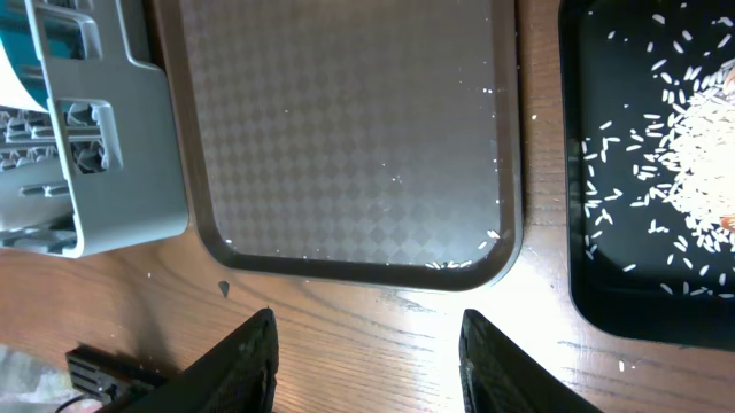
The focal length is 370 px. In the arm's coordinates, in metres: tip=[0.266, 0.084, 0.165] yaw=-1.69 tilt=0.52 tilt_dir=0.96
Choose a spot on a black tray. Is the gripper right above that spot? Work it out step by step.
Black tray: pixel (624, 303)
Spot straight below the gripper: (483, 212)
Gap right in the image ≈ 0.083 m
Gap up in the image ≈ -0.045 m
Image right, in the arm's axes = (cos(yaw), sin(yaw)) = (cos(-1.69), sin(-1.69)) = (-0.119, -0.993)
Image up, in the arm's axes = (-sin(yaw), cos(yaw)) = (0.993, -0.119)
Move = gap right · image right + gap up · image up = 0.083 · (-0.119, -0.993) + (-0.045) · (0.993, -0.119) = (-0.055, -0.077) m
Goal = tip + move = (0.266, 0.084) + (-0.055, -0.077) = (0.211, 0.007) m
Distance to move = √((-0.055)² + (-0.077)²) = 0.095 m
Lined up (within 0.02 m)? 0.095 ≥ 0.02, so no
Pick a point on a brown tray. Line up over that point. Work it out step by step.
Brown tray: pixel (346, 98)
Spot straight below the gripper: (483, 212)
Gap right in the image ≈ -0.103 m
Gap up in the image ≈ 0.077 m
Image right, in the arm's axes = (cos(yaw), sin(yaw)) = (cos(-1.69), sin(-1.69)) = (-0.119, -0.993)
Image up, in the arm's axes = (-sin(yaw), cos(yaw)) = (0.993, -0.119)
Move = gap right · image right + gap up · image up = -0.103 · (-0.119, -0.993) + 0.077 · (0.993, -0.119) = (0.089, 0.093) m
Goal = tip + move = (0.266, 0.084) + (0.089, 0.093) = (0.355, 0.177) m
Distance to move = √(0.089² + 0.093²) = 0.129 m
Lined up before the move (within 0.02 m)? 0.129 ≥ 0.02, so no
